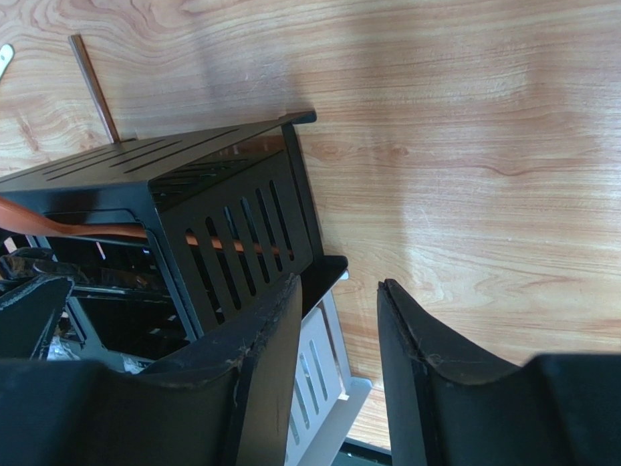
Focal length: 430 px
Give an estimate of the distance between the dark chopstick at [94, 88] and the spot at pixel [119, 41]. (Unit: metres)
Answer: around 0.050 m
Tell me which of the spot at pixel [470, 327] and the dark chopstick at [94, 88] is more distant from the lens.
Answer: the dark chopstick at [94, 88]
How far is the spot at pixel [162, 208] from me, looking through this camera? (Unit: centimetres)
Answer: around 17.7 cm
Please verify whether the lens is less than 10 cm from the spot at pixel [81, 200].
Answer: no
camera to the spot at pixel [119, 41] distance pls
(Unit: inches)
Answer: around 12.5 in
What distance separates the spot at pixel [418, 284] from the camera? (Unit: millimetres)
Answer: around 279 mm
